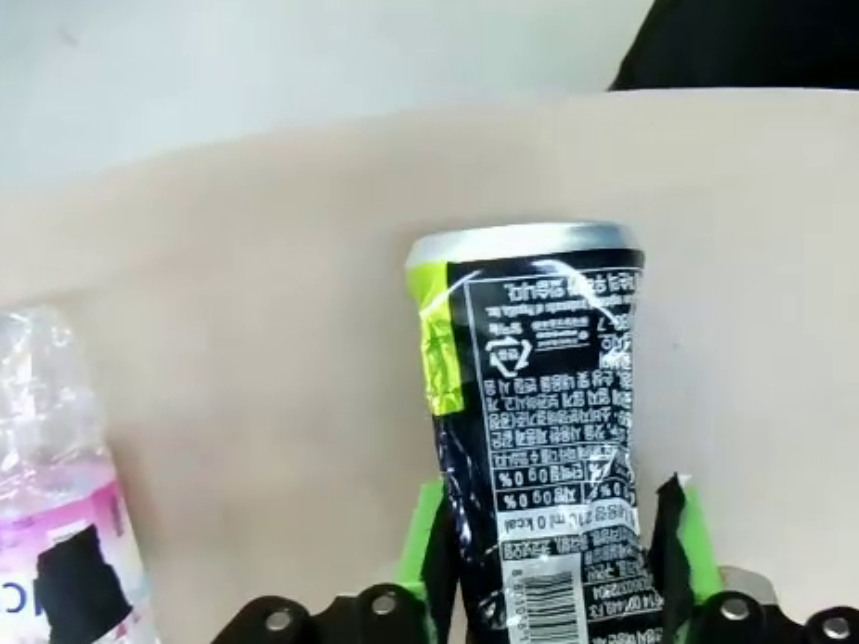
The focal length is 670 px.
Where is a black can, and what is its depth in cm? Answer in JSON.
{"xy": [535, 466], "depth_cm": 12.7}
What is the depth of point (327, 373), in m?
0.159
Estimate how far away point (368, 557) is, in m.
0.164
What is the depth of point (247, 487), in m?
0.159
